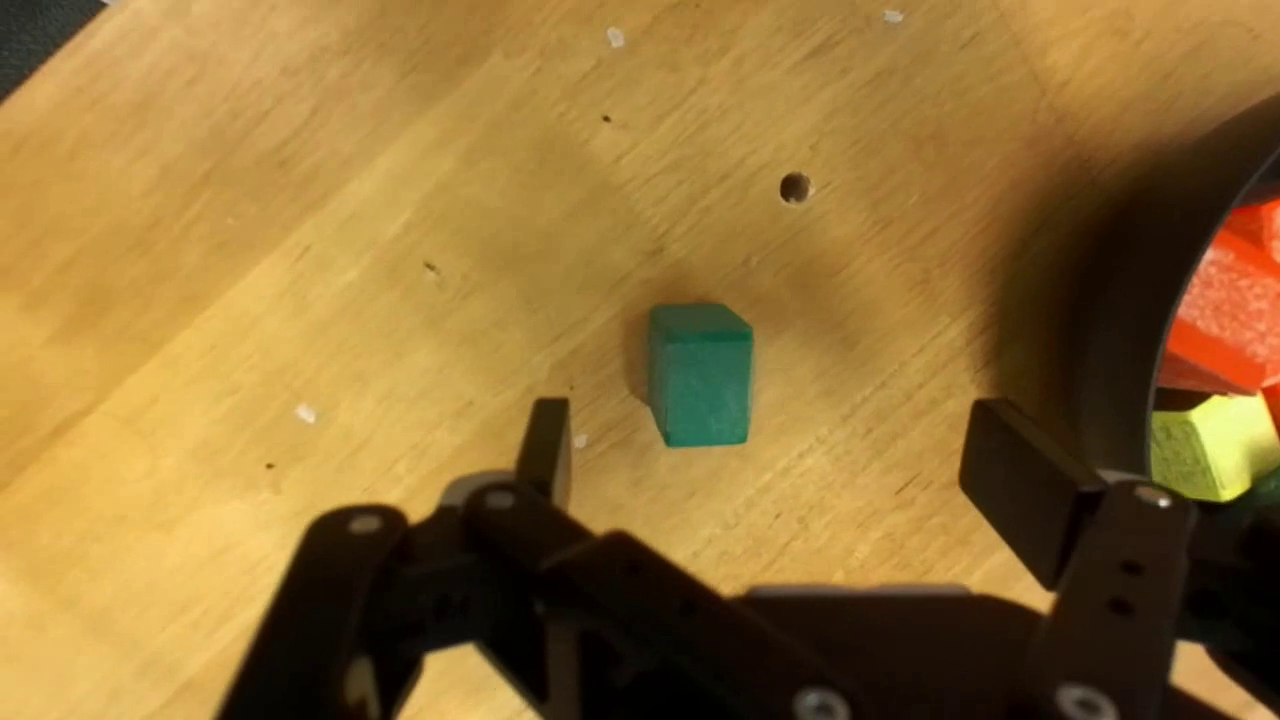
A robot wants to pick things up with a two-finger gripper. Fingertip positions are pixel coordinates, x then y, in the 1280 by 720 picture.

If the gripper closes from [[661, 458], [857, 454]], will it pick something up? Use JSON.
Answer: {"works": false, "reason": "slips"}

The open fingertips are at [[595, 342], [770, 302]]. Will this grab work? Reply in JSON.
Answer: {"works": true}

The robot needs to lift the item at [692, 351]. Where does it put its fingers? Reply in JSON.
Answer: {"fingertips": [[588, 368], [775, 355]]}

